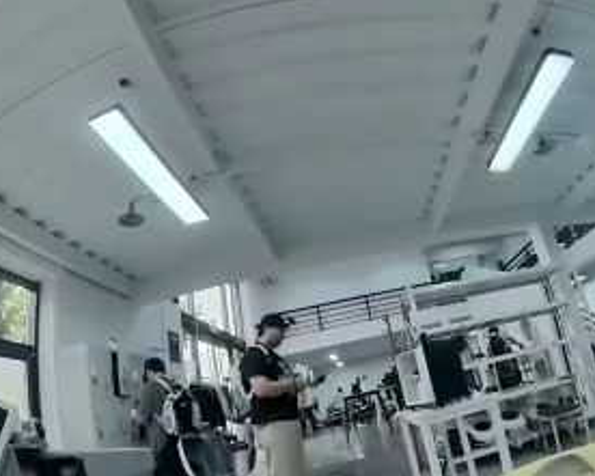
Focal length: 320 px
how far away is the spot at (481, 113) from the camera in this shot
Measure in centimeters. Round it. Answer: about 212 centimeters
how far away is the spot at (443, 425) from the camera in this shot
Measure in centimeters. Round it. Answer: about 234 centimeters
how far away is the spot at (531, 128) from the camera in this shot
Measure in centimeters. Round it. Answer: about 196 centimeters
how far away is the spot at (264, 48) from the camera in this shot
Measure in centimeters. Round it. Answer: about 193 centimeters
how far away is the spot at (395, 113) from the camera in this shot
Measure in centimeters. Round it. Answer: about 242 centimeters
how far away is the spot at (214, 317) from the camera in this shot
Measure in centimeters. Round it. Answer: about 510 centimeters
